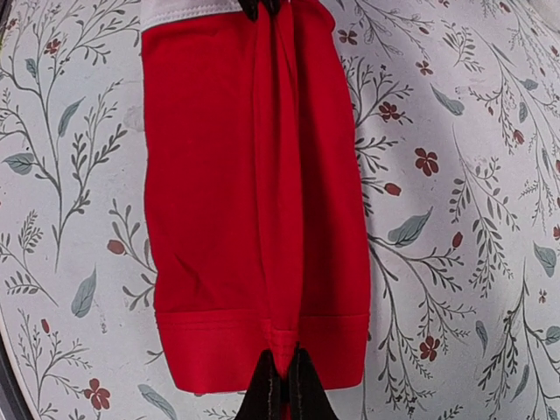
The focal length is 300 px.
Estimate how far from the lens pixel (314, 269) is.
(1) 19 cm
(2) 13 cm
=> 2
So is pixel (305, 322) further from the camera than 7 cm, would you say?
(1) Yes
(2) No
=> 1
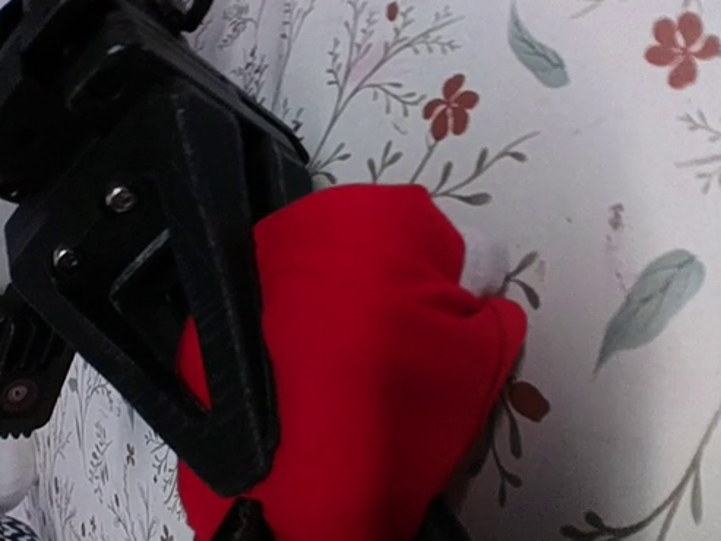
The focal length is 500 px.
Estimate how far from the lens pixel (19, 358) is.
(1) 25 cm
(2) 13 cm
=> 2
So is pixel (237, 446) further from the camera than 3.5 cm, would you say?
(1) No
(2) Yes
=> 2
